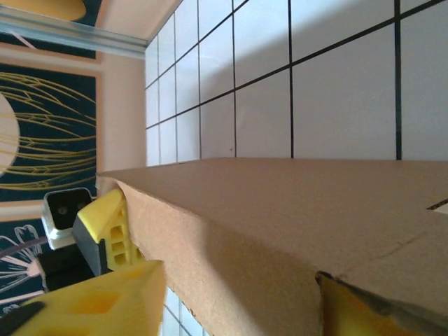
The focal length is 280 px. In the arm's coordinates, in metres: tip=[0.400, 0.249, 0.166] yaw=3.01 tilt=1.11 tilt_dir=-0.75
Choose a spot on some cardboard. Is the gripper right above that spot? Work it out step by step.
Cardboard: pixel (243, 231)
Where the gripper would land: (229, 272)
Error right in the picture ≈ 0.010 m
Error up in the picture ≈ 0.014 m
Picture right, in the arm's axes = (cos(yaw), sin(yaw)) = (cos(3.01), sin(3.01)) = (-0.991, 0.131)
Picture up, in the arm's axes = (-sin(yaw), cos(yaw)) = (-0.131, -0.991)
Move = error right × picture right + error up × picture up = 0.010 × (-0.991, 0.131) + 0.014 × (-0.131, -0.991) = (-0.012, -0.013) m
Target = tip + move = (0.400, 0.249) + (-0.012, -0.013) = (0.388, 0.236) m
Distance to move = √((-0.012)² + (-0.013)²) = 0.018 m
Lined up (within 0.02 m)? 0.018 < 0.02, so yes
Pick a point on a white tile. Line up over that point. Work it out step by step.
White tile: pixel (344, 87)
Where the gripper would land: (229, 272)
Error right in the picture ≈ -0.053 m, ignoring height (the point only appears right of the landing spot because of the viewpoint)
Error up in the picture ≈ 0.110 m
Picture right, in the arm's axes = (cos(yaw), sin(yaw)) = (cos(3.01), sin(3.01)) = (-0.991, 0.131)
Picture up, in the arm's axes = (-sin(yaw), cos(yaw)) = (-0.131, -0.991)
Move = error right × picture right + error up × picture up = -0.053 × (-0.991, 0.131) + 0.110 × (-0.131, -0.991) = (0.038, -0.116) m
Target = tip + move = (0.400, 0.249) + (0.038, -0.116) = (0.438, 0.133) m
Distance to move = √(0.038² + (-0.116)²) = 0.122 m
Lined up already (within 0.02 m)? 0.122 ≥ 0.02, so no
